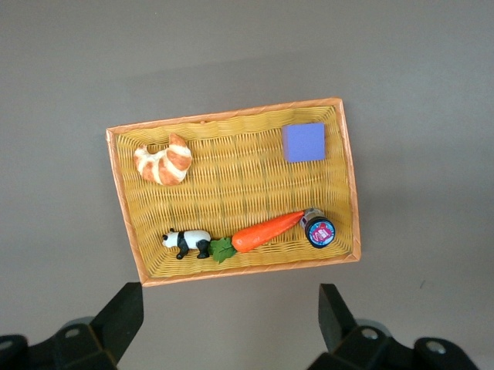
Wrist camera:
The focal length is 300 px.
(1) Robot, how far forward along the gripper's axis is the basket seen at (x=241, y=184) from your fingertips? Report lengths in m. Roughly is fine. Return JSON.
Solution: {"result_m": 0.40}
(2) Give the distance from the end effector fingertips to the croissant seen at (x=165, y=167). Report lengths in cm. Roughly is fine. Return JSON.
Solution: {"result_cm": 38}
